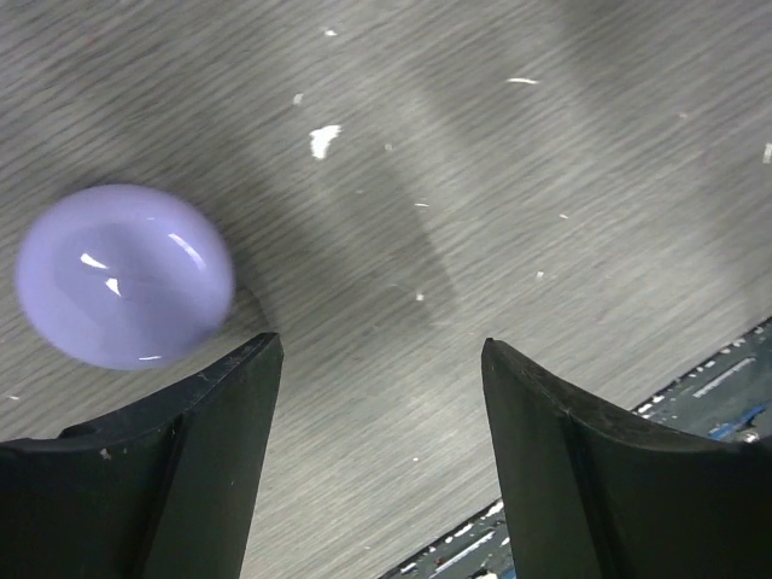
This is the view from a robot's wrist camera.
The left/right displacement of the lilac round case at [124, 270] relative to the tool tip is 2.4 in left.
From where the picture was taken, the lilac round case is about 4.4 in away.
